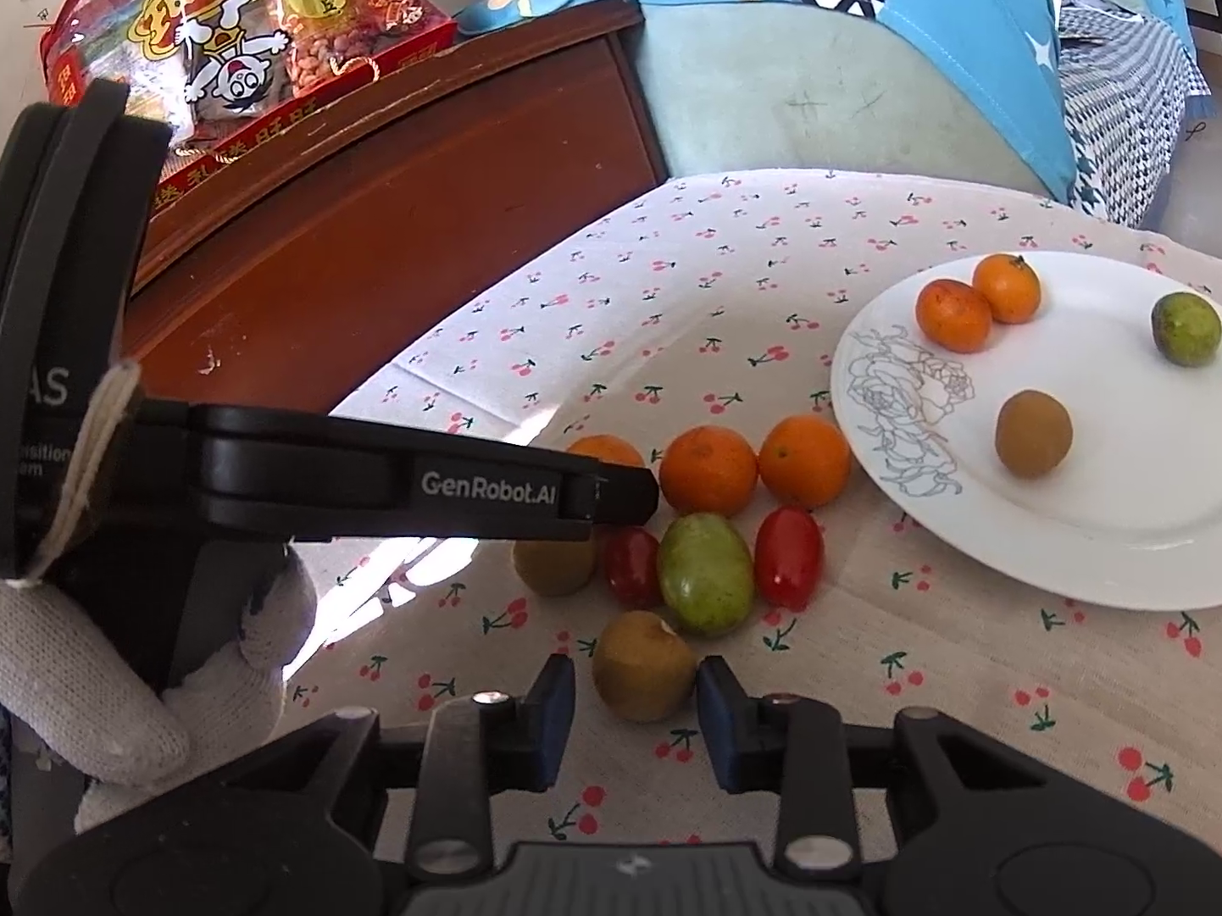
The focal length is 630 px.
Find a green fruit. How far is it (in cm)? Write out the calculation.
Location: (707, 574)
Opposite edges: (700, 513), (711, 637)
Size in pixels = sqrt((711 - 700)**2 + (637 - 513)**2) = 124 px
Real size ~ 3.5 cm
Depth = focal length * real size / size in pixels = 630 * 3.5 / 124 = 17.8 cm
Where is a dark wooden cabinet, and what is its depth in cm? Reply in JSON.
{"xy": [386, 232], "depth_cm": 35.3}
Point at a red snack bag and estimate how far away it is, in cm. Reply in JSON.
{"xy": [241, 47], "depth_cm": 34.6}
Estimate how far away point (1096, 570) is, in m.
0.136
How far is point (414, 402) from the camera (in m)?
0.329
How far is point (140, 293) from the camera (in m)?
0.262
